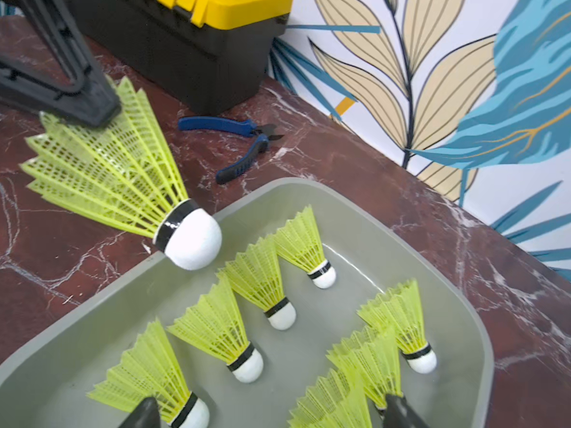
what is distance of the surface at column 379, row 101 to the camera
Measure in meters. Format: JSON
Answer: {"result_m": 0.578}
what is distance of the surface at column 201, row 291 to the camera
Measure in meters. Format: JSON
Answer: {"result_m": 0.306}
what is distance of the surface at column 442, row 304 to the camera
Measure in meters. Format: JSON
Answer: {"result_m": 0.329}
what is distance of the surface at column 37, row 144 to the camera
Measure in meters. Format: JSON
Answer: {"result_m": 0.126}
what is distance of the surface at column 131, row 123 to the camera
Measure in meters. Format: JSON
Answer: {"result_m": 0.136}
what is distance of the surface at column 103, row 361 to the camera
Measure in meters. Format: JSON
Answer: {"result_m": 0.240}
